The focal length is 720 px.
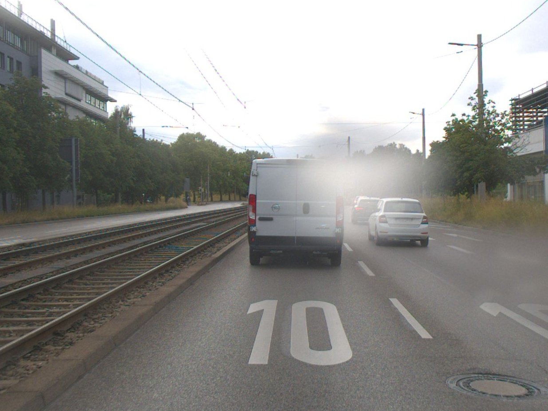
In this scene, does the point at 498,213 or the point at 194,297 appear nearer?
the point at 194,297

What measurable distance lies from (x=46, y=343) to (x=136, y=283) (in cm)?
437

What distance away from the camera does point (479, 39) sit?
46.6 m

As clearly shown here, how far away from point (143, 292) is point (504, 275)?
7175 millimetres

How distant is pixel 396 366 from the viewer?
6473mm

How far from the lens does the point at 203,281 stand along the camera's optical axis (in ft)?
41.2

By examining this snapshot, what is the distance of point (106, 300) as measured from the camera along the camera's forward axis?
10048mm

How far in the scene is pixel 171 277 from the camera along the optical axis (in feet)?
42.2

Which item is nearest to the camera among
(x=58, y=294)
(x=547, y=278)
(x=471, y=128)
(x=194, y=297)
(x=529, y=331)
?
(x=529, y=331)

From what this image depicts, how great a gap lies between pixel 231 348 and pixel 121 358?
105 cm

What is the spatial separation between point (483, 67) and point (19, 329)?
42798mm

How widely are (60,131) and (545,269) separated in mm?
57271

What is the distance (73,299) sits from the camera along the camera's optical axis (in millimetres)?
11203

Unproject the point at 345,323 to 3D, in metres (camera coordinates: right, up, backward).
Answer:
(0.86, -1.34, -8.53)

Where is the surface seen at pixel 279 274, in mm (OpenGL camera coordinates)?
(117, -1259, -13793)

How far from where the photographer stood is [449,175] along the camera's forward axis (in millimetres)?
49674

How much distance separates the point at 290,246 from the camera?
565 inches

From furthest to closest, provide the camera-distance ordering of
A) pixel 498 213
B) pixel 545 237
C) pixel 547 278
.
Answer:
pixel 498 213 → pixel 545 237 → pixel 547 278

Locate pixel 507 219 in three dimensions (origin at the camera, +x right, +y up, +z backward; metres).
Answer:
(9.55, -0.56, -28.85)

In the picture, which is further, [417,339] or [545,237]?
[545,237]

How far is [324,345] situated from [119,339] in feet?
6.70

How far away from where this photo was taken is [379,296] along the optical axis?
10969 millimetres
